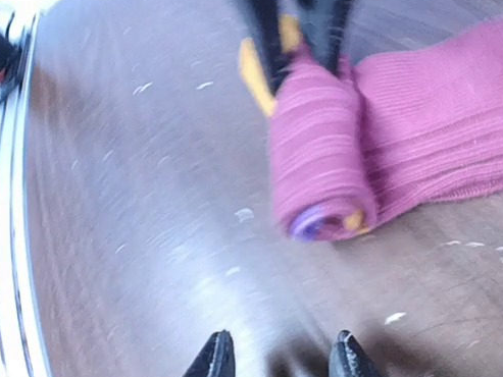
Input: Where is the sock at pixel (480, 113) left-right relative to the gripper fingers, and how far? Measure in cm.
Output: 7 cm to the right
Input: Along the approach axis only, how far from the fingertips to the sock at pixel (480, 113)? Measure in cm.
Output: 5 cm
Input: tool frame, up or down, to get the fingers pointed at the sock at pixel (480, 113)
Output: up
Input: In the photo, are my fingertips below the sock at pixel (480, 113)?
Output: yes
